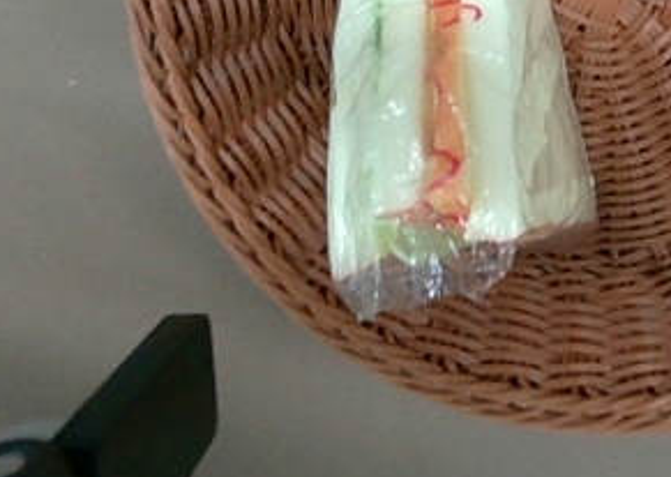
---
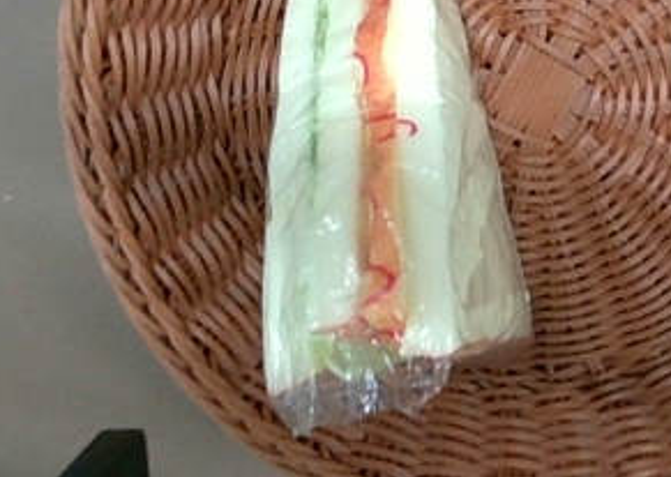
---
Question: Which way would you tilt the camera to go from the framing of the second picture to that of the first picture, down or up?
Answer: down

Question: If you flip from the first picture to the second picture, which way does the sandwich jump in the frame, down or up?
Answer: down

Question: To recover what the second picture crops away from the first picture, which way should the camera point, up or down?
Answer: down

